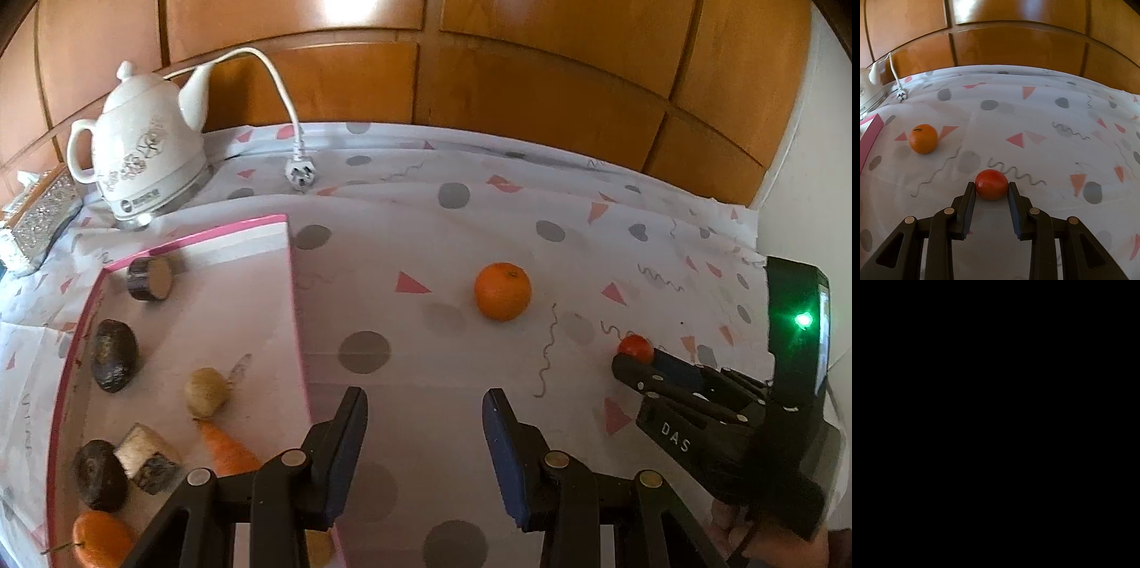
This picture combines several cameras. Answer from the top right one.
Query: Is the small red tomato seen at (991, 184) nearer to the camera than the patterned cloth seen at (1059, 151), or the other way round? Tell me briefly.
Result: Should be the small red tomato.
Query: Not the pixel distance, the real one: how far is the small red tomato seen at (991, 184) from the patterned cloth seen at (1059, 151)? Tell me briefly.
Result: Straight line: 4.1 inches.
Query: Point (887, 167) and point (975, 62): which is further from the camera? Answer in a sentence.
Result: My answer is point (975, 62).
Query: How much distance separates the camera from the orange seen at (923, 138)? Answer in a sentence.
Result: The orange seen at (923, 138) sits about 5.5 inches away.
Query: Estimate the real-world distance between the orange seen at (923, 138) and point (891, 162). Answer in a sentence.
Result: It comes to 2.8 inches.
Query: How much distance lies between point (887, 167) and point (1013, 217), point to point? Tell me briefly.
Result: Roughly 6.9 inches in a straight line.
Query: Roughly how far is point (1007, 172) from point (1020, 227) in the actual scene? Tell me briefly.
Result: Approximately 3.1 inches.
